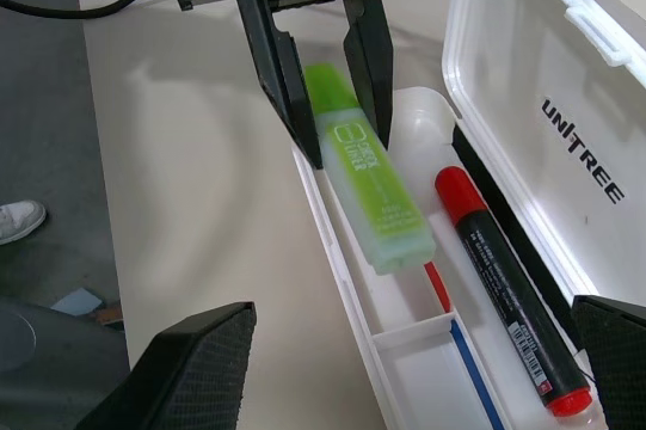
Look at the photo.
Tell me how wide the green highlighter is. Report lengths in inches. Return JSON. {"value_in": 0.9}
I'm curious how long the red marker is. Report lengths in inches. Return JSON. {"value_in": 4.9}
I want to know how far the green highlighter located at <391, 228> is from the red marker located at <553, 370>. Report lengths in inches. Return JSON. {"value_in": 3.3}
The red marker: how wide, in inches? Return JSON. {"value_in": 0.7}
